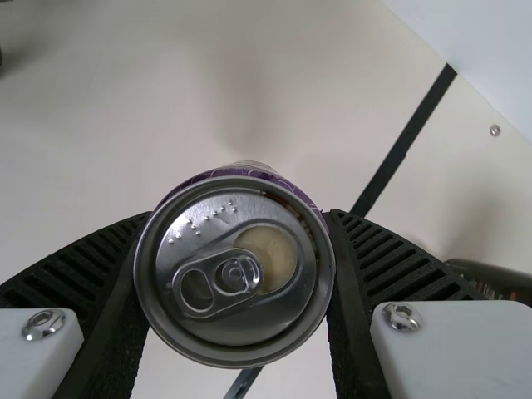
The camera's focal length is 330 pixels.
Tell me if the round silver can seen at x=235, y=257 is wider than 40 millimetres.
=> Yes
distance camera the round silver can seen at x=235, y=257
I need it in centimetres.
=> 8.8 centimetres
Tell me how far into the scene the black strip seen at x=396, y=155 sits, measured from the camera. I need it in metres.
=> 0.358 metres
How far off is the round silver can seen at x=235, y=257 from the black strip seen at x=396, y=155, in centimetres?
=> 31.5 centimetres
